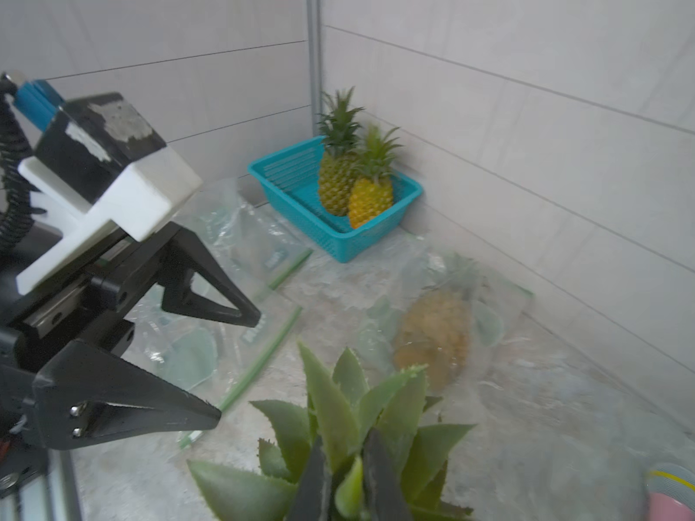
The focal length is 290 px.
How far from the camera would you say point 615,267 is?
0.435 meters
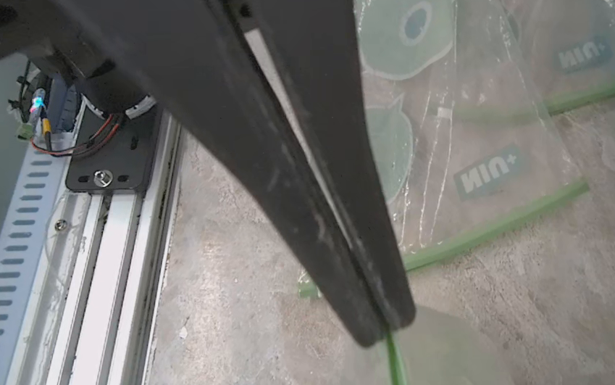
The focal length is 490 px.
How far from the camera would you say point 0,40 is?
0.103 meters
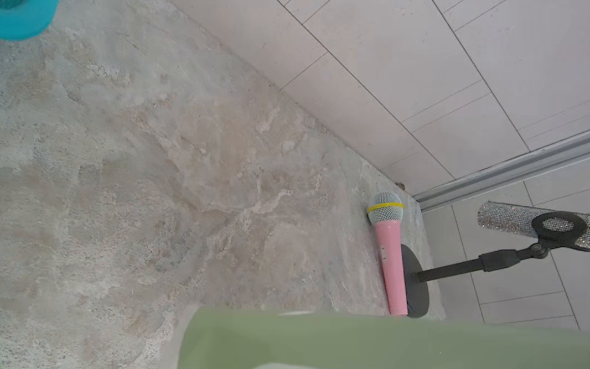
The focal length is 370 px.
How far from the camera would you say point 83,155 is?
0.257 meters
